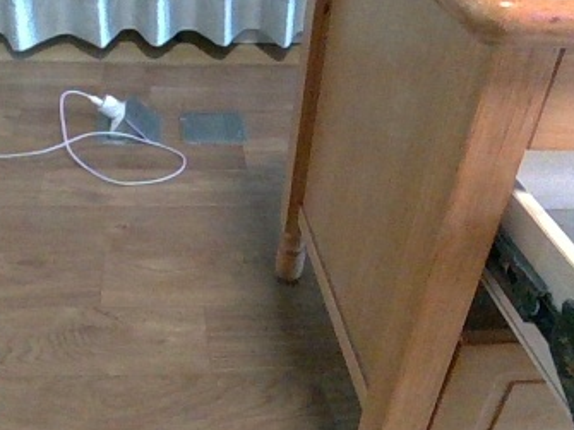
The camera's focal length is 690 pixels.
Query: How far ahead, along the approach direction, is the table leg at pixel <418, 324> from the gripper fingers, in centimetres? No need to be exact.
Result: 28 cm
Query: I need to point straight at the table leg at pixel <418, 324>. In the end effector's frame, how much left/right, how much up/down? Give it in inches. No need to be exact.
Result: 6 in right / 9 in down
